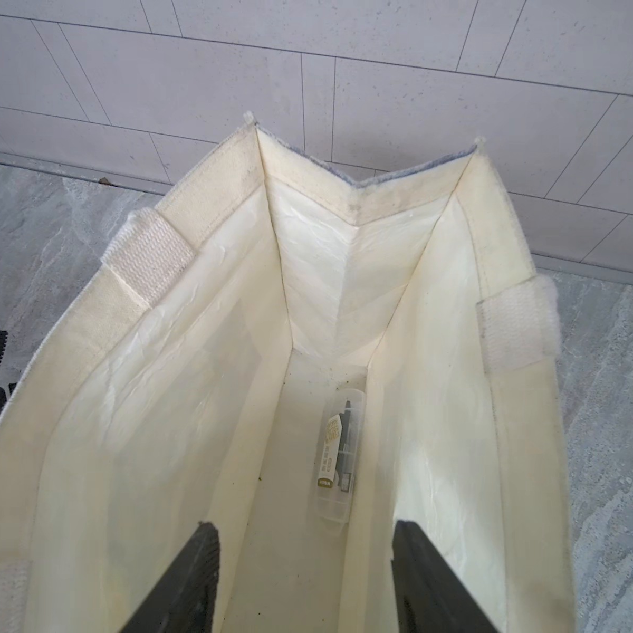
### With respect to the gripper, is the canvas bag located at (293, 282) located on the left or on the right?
Left for the canvas bag located at (293, 282).

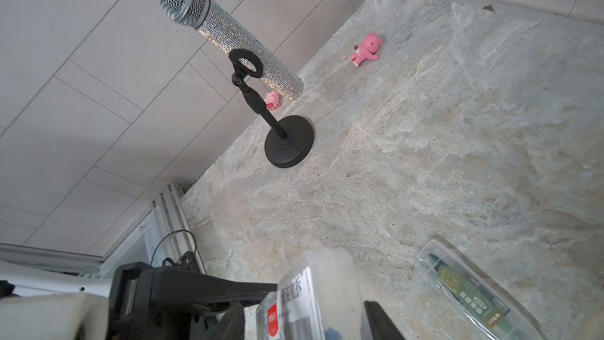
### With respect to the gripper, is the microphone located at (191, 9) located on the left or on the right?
Left for the microphone located at (191, 9).

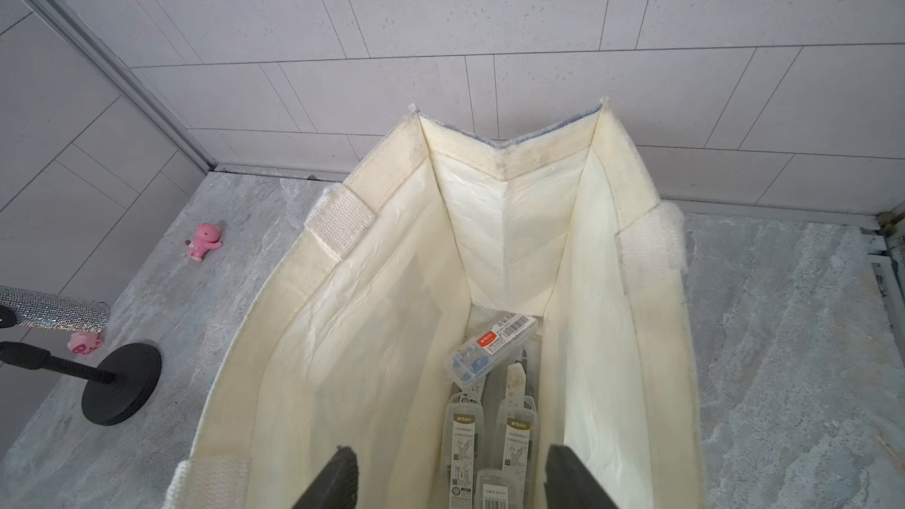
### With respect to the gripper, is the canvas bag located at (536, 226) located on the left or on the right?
Right for the canvas bag located at (536, 226).

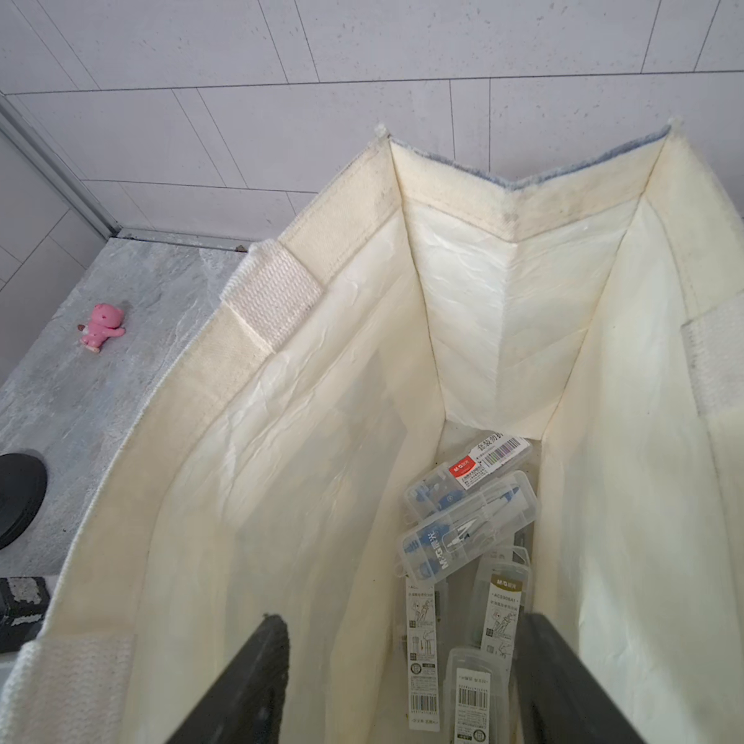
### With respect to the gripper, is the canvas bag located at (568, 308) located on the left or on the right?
Right for the canvas bag located at (568, 308).

